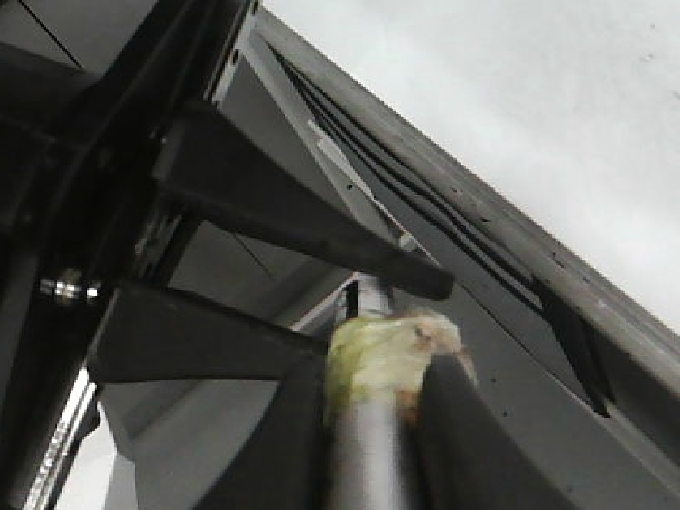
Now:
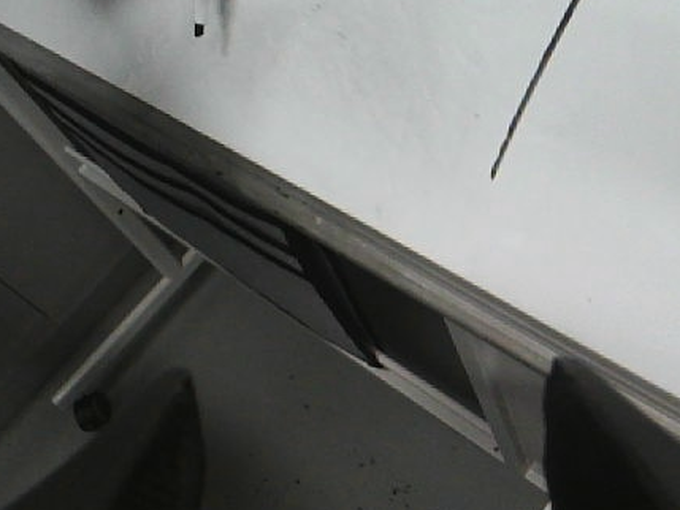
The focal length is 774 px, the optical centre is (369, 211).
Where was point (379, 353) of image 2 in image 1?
[609, 404]
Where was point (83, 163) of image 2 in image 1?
[322, 139]
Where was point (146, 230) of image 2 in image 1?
[369, 206]
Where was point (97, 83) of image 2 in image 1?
[362, 93]
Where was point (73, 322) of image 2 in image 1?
[290, 282]
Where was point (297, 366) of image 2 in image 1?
[500, 370]
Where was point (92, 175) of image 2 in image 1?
[329, 150]
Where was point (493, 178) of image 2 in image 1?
out of view
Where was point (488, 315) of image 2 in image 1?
out of view
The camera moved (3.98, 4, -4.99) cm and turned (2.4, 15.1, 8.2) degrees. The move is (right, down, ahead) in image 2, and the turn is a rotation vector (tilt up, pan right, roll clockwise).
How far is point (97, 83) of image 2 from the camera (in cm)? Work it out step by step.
Match in image 1: (362, 93)
Lens distortion: small
Corrected for the turn = (362, 93) rotated by (-2.4, -15.1, -8.2) degrees = (139, 139)
Shift in y = 139 - 83 = 56 px
Pixels from centre = 139 - 211 = -72 px
Depth = (focal length * move down - pixels from centre * move ahead) / shift = (774 * 4 - (-72) * (-4.99)) / 56 = (3096 - 359.28) / 56 = 2736.72 / 56 = 48.9 cm
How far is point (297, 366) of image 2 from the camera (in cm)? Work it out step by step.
Match in image 1: (500, 370)
Lens distortion: small
Corrected for the turn = (500, 370) rotated by (-2.4, -15.1, -8.2) degrees = (319, 396)
Shift in y = 396 - 366 = 30 px
Pixels from centre = 396 - 211 = 185 px
Depth = (focal length * move down - pixels from centre * move ahead) / shift = (774 * 4 - 185 * (-4.99)) / 30 = (3096 - (-923.15)) / 30 = 4019.15 / 30 = 134.0 cm
